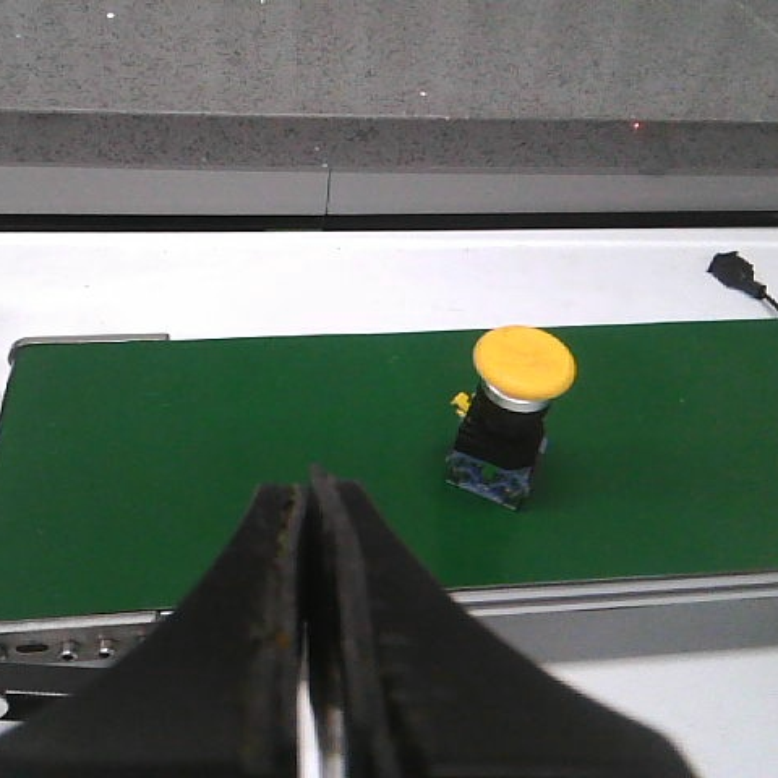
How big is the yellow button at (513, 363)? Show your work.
Real span ≈ 3.7 cm
Opposite edges: (475, 363), (574, 363)
Span in the image = 574 - 475 = 99 px
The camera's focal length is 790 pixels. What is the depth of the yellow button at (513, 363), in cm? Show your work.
Distance from the camera = focal length × real span / span in the image = 790 × 3.7 / 99 = 29.5 cm
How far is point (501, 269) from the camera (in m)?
0.58
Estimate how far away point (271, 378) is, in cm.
39.4
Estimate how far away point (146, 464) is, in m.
0.35
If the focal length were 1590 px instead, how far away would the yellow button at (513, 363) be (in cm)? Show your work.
Distance from the camera = focal length × real span / span in the image = 1590 × 3.7 / 99 = 59.4 cm
